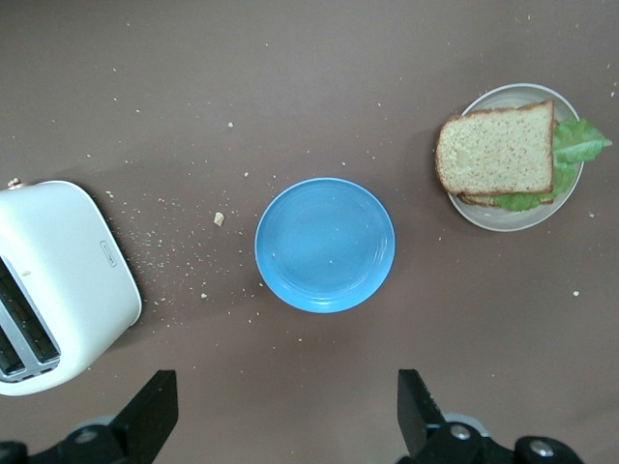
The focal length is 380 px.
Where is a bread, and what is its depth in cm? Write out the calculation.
Position in the image: (493, 152)
Edge pixels: (435, 152), (551, 146)
Apparent span = sqrt((551 - 435)^2 + (152 - 146)^2) = 116 px
Physical span ≈ 14.3 cm
Distance = focal length * physical span / apparent span = 380 * 14.3 / 116 = 46.8 cm
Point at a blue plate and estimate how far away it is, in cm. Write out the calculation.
Position in the image: (325, 237)
Edge pixels: (255, 245), (394, 245)
Apparent span = 394 - 255 = 139 px
Physical span ≈ 19.6 cm
Distance = focal length * physical span / apparent span = 380 * 19.6 / 139 = 53.6 cm
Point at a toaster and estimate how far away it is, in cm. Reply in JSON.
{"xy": [70, 295], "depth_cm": 40.8}
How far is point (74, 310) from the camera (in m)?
0.409
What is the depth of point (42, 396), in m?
0.596
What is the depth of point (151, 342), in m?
0.580
